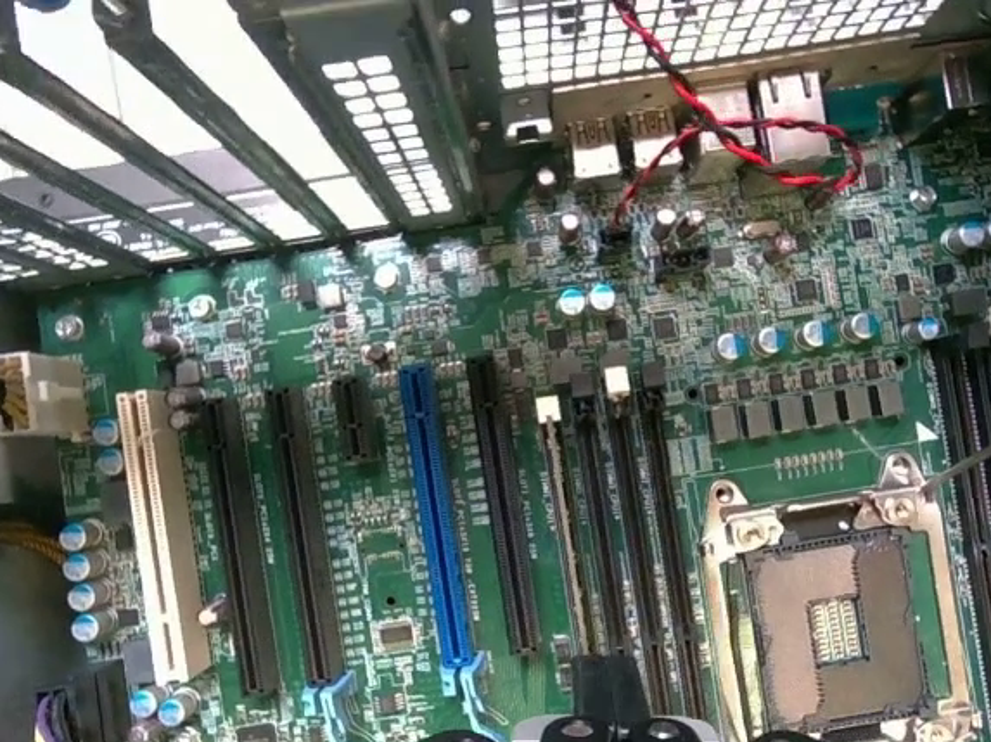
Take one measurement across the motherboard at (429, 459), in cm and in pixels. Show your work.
Physical size ≈ 28.4 cm
Endpoints: (63, 470), (971, 444)
Size in the image = √((971 - 63)² + (470 - 444)²) = 908 px
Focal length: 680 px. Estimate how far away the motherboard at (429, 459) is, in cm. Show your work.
Distance = focal length · physical size / size in the image = 680 · 28.4 / 908 = 21.3 cm
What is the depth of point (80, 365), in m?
0.21
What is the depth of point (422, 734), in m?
0.21
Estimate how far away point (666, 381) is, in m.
0.21
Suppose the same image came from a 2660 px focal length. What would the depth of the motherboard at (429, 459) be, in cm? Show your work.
Distance = focal length · physical size / size in the image = 2660 · 28.4 / 908 = 83.2 cm
